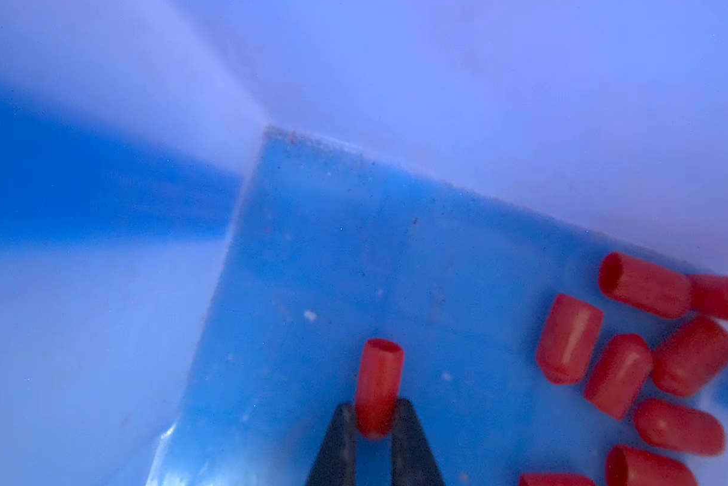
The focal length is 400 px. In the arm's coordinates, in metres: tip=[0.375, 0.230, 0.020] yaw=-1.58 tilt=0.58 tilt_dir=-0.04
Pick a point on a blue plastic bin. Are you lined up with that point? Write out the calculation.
Blue plastic bin: pixel (350, 239)
Going straight down, the gripper lands at: (380, 421)
Gap right in the picture ≈ -0.008 m
Gap up in the picture ≈ 0.040 m
Picture right, in the arm's axes = (cos(yaw), sin(yaw)) = (cos(-1.58), sin(-1.58)) = (-0.009, -1.000)
Picture up, in the arm's axes = (-sin(yaw), cos(yaw)) = (1.000, -0.009)
Move = gap right · picture right + gap up · picture up = -0.008 · (-0.009, -1.000) + 0.040 · (1.000, -0.009) = (0.040, 0.008) m
Goal = tip + move = (0.375, 0.230) + (0.040, 0.008) = (0.415, 0.238) m
Distance to move = √(0.040² + 0.008²) = 0.041 m
Lined up (within 0.02 m)? 0.041 ≥ 0.02, so no
